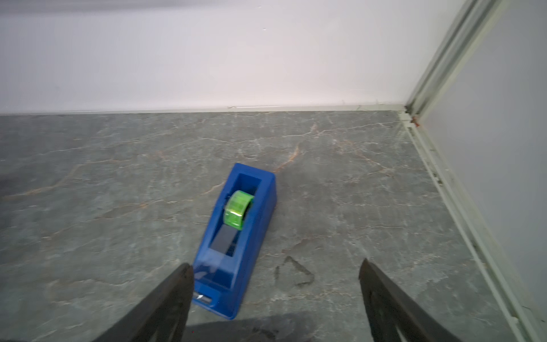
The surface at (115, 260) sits 25.4 centimeters from the camera.
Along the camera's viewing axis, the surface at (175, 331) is 8.4 centimeters out.
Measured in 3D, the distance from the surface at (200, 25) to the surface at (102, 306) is 40.1 centimeters.
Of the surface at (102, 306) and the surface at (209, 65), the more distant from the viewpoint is the surface at (209, 65).
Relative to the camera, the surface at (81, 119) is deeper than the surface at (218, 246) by 21.5 centimeters.
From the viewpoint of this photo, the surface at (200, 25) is 32.8 centimeters away.
